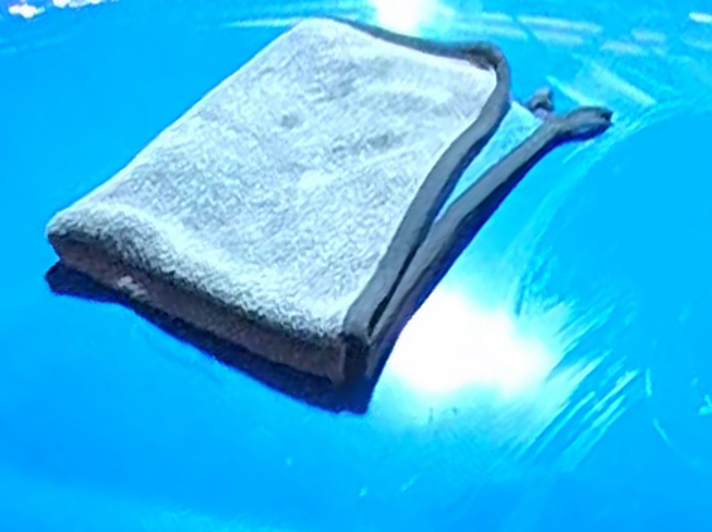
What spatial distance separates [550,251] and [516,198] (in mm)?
31

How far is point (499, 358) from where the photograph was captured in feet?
1.105

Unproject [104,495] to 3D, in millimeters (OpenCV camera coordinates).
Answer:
(-91, 83, 328)

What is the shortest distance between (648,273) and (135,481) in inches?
8.26

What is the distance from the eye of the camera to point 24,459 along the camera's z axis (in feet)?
1.137

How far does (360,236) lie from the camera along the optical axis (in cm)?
35.2

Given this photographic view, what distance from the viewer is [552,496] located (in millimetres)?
309

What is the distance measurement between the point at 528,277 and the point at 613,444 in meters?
0.074

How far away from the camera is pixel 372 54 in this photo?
443 millimetres

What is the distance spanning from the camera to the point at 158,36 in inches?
30.87

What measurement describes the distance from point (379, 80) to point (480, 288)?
125mm

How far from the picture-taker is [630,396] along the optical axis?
0.324 meters

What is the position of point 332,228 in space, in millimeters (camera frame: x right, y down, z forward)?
(-9, -14, 356)

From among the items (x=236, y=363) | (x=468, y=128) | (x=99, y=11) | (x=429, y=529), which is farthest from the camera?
(x=99, y=11)

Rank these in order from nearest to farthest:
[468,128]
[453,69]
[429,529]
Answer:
1. [429,529]
2. [468,128]
3. [453,69]

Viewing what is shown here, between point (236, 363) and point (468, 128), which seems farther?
point (468, 128)

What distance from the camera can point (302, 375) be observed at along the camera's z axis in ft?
1.083

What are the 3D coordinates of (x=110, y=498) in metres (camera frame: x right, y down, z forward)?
(-0.088, 0.084, 0.327)

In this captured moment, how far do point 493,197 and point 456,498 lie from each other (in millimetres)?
131

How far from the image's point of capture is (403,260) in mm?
347

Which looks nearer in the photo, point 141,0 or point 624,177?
point 624,177

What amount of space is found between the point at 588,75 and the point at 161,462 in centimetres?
29.5

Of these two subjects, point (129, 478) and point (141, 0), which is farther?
point (141, 0)
